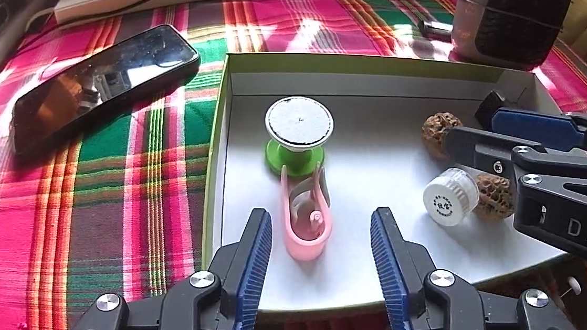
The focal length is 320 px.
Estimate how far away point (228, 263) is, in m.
0.086
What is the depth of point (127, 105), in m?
0.197
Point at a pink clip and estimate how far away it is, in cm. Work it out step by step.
Position in the image: (306, 217)
Edges: (304, 179), (309, 260)
Size in pixels = sqrt((309 - 304)^2 + (260 - 179)^2) = 81 px
Real size ≈ 3.9 cm
Distance = focal length * real size / size in pixels = 320 * 3.9 / 81 = 15.4 cm
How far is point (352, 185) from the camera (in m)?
0.177
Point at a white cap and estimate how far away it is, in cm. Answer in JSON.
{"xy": [449, 195], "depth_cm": 15.2}
